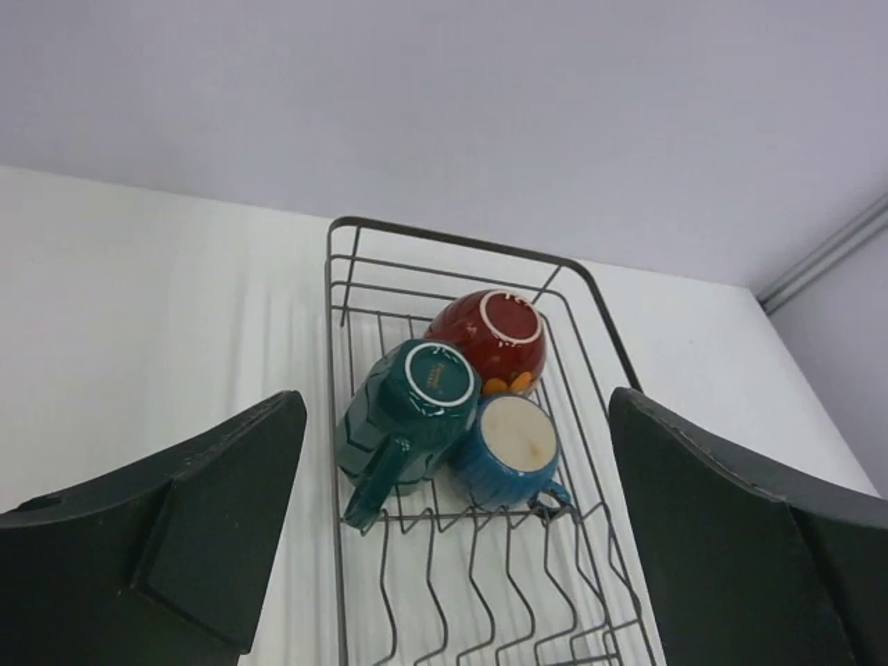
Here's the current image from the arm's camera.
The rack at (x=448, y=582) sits 0.404 meters from the camera.
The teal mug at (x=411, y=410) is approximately 0.074 meters in width.
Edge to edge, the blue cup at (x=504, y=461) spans 0.082 meters.
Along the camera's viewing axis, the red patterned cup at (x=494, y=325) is 0.436 meters out.
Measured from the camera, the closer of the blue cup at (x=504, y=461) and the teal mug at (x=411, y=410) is the teal mug.
